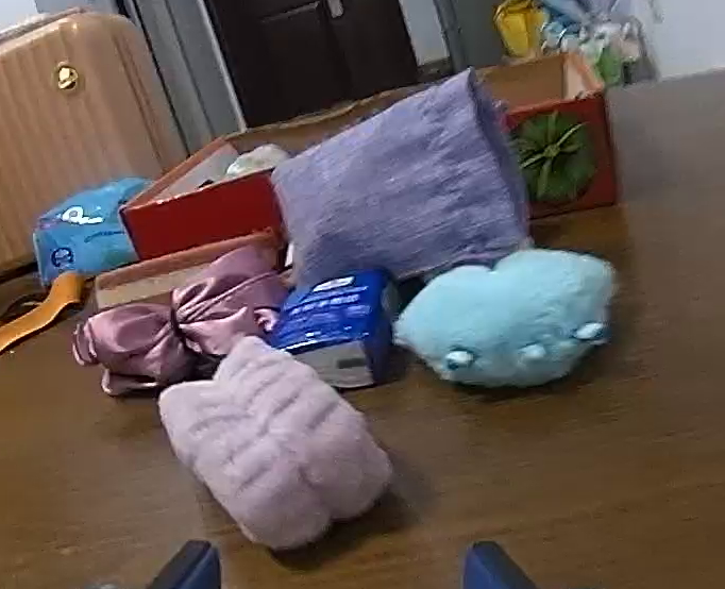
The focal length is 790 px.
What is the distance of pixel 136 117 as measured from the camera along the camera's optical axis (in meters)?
0.766

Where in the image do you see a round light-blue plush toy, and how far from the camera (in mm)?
(510, 319), 297 mm

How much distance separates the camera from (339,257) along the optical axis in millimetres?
398

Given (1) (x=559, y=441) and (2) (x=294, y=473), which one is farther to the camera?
(1) (x=559, y=441)

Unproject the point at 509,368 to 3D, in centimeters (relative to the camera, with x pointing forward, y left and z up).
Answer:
(29.6, -5.6, -2.8)

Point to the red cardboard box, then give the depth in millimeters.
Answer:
[194,223], 516 millimeters

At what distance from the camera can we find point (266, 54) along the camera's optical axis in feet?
15.969

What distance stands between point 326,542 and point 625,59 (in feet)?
6.889

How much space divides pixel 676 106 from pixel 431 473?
52.9 centimetres

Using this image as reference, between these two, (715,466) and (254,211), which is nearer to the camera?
(715,466)

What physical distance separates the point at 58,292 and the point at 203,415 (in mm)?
414

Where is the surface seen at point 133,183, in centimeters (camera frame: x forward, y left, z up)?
(68.5, 20.4, 10.2)

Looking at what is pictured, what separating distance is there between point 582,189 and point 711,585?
1.051ft

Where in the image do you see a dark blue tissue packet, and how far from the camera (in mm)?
(340,322), 352 mm

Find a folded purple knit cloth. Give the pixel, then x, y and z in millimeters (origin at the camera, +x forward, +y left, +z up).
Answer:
[402, 196], at (374, -19, 47)

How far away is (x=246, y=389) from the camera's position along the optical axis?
266 millimetres

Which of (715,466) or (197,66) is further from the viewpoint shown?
(197,66)

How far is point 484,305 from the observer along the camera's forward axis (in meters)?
0.309

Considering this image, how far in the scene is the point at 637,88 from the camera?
77.3 centimetres

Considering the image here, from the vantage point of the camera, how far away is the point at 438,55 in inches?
189.28

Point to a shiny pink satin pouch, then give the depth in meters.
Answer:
(170, 329), 0.399 meters

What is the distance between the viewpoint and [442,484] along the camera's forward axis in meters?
0.263
